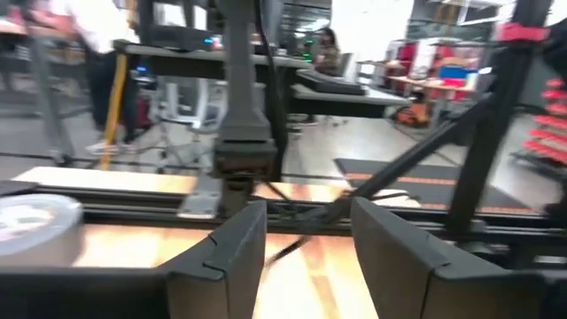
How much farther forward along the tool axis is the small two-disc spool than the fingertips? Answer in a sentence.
The small two-disc spool lies ahead of the gripper tips, along the gripper axis, by 6.5 inches.
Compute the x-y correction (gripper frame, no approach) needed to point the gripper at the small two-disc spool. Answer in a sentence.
The alignment correction needed for the small two-disc spool in the tool frame is 10.8 inches left and 4.9 inches down.
